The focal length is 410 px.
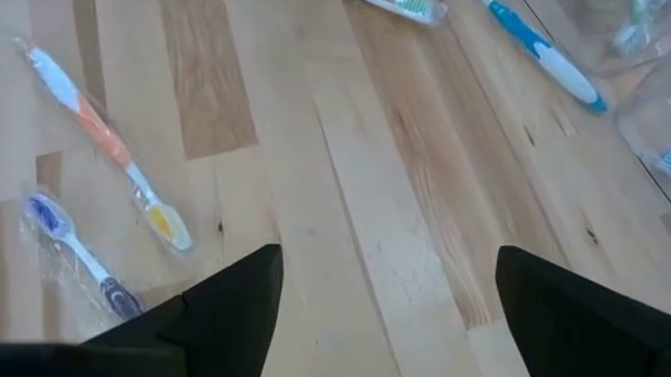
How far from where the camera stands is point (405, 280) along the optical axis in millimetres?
238

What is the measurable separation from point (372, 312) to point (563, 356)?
160 mm

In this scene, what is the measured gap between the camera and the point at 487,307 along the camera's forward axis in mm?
234

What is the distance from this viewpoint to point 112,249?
23.8cm

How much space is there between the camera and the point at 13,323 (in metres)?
0.220

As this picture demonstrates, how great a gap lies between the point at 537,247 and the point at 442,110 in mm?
111

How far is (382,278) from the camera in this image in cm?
23.8

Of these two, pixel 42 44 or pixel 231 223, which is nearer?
pixel 231 223

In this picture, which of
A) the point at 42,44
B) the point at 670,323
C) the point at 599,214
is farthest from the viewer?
the point at 42,44

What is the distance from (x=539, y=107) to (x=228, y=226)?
9.00 inches

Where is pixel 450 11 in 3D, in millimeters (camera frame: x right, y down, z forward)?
(91, -139, 319)

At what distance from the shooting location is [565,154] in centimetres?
27.5

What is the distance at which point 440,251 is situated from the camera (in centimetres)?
24.5

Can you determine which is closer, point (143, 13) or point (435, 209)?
point (435, 209)

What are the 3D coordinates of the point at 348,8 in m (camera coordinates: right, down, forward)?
(0.010, -0.138, 0.315)

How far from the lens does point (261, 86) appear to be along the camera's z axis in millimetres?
284

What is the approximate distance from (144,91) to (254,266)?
234 millimetres
